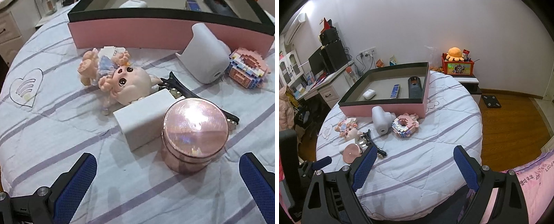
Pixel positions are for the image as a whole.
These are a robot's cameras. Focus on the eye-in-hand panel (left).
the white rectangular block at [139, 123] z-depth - 12.7 centimeters
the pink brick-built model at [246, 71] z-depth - 16.0 centimeters
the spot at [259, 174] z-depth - 7.1 centimeters
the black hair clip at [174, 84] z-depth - 17.5 centimeters
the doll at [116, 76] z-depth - 15.8 centimeters
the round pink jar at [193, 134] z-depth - 10.4 centimeters
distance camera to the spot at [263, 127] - 14.4 centimeters
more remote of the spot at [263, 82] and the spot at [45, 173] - The spot at [263, 82]
